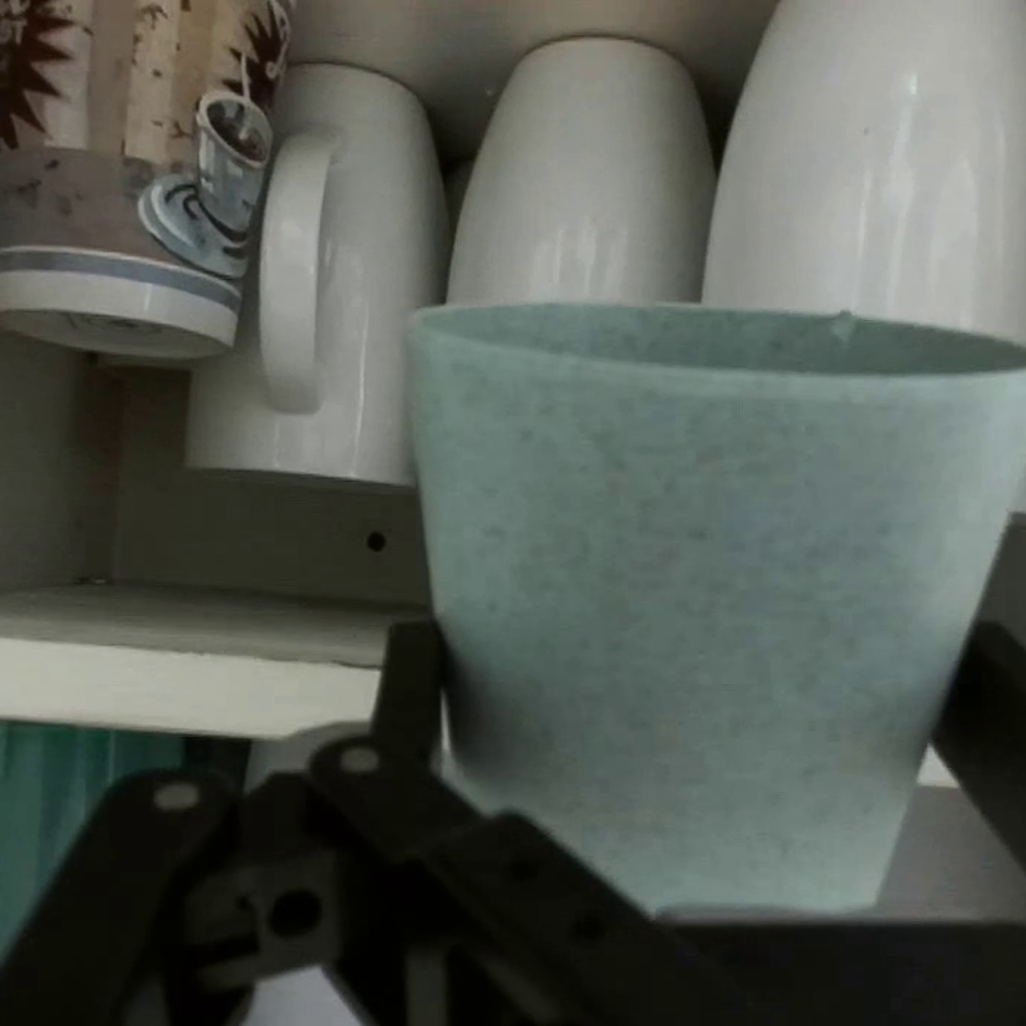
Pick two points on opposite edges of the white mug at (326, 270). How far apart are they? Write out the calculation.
Physical size ≈ 14.8 cm
Opposite edges: (295, 474), (357, 69)
Apparent size = sqrt((357 - 295)^2 + (474 - 69)^2) = 410 px
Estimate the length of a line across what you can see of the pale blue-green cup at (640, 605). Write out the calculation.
Physical size ≈ 7.0 cm
Opposite edges: (434, 604), (975, 609)
Apparent size = sqrt((975 - 434)^2 + (609 - 604)^2) = 541 px
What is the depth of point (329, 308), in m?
0.357
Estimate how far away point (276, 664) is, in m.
0.244
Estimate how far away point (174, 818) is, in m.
0.107
